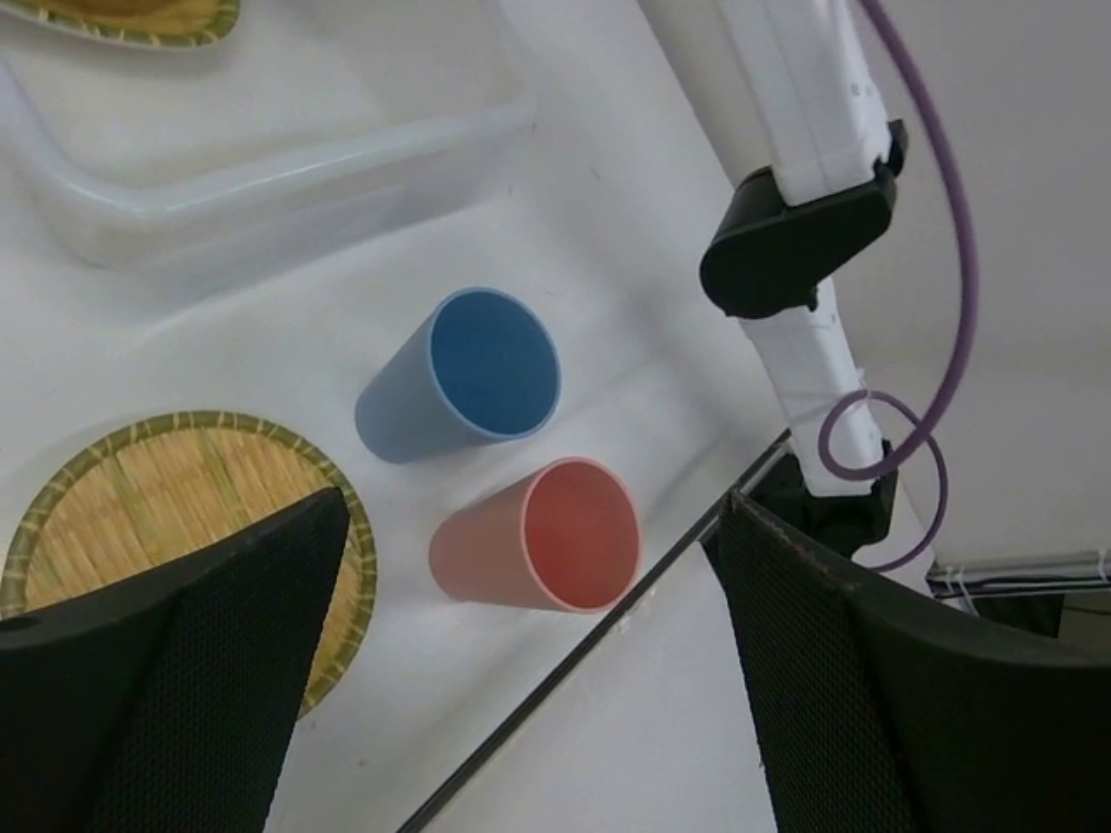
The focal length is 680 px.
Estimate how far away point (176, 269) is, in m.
0.40
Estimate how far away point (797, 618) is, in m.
0.10
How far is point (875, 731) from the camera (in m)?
0.08
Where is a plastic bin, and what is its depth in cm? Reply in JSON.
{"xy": [344, 120], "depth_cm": 50.2}
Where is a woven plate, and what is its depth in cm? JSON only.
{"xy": [170, 485], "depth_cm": 35.9}
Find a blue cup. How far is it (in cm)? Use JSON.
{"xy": [473, 380], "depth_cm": 43.9}
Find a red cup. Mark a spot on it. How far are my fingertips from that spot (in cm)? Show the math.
Where the fingertips would meet: at (527, 499), depth ≈ 14.9 cm
Red cup: at (552, 542), depth ≈ 44.6 cm
Ahead = object depth - fingertip depth = 44.6 - 14.9 = 29.7 cm
Right of the fingertips ≈ 0.4 cm
Down from the fingertips ≈ 6.1 cm
Total distance = √(ahead² + right² + down²) = √(29.7² + 0.4² + 6.1²) = 30.3 cm
